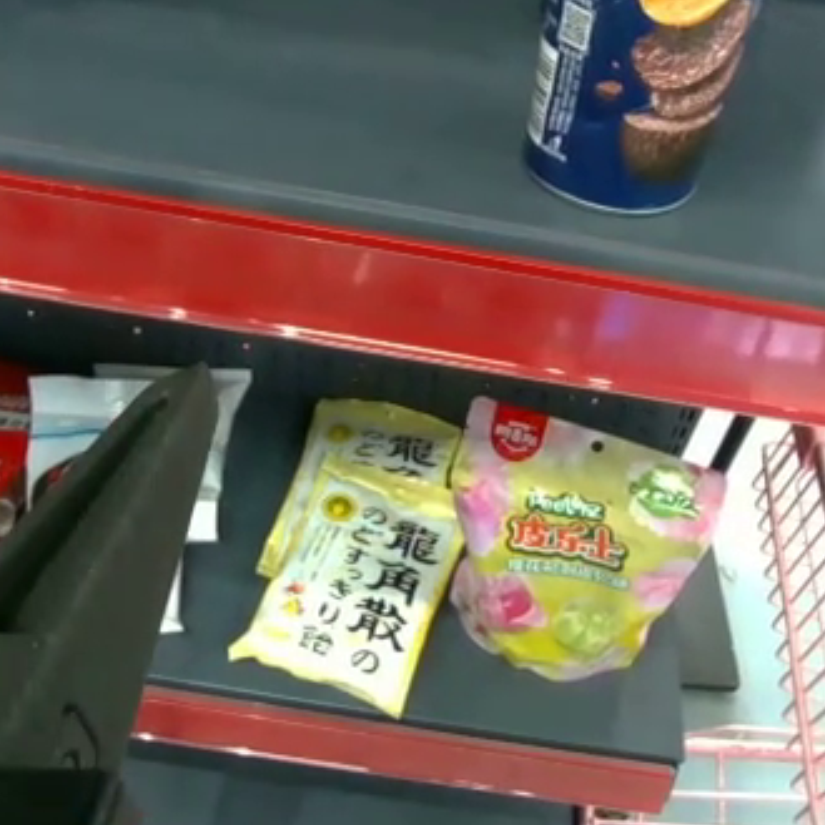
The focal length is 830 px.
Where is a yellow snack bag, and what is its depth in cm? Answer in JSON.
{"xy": [354, 595], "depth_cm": 61.2}
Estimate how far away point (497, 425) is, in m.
0.53
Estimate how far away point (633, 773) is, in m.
0.58
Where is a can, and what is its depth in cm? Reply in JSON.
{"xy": [645, 28], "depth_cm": 24.5}
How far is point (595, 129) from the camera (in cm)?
27.1
